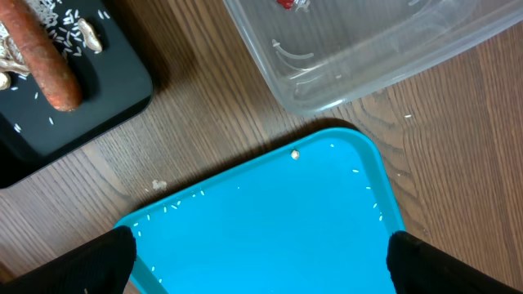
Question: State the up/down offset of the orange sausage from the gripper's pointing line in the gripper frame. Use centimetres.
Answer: up by 4.0

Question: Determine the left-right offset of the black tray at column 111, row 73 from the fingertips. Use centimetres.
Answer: left by 13.7

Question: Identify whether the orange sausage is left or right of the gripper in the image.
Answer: left

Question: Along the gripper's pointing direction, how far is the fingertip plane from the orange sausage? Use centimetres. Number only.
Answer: 15.0

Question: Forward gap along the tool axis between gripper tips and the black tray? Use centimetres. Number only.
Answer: 17.3

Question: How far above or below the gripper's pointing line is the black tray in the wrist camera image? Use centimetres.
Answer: up by 2.7

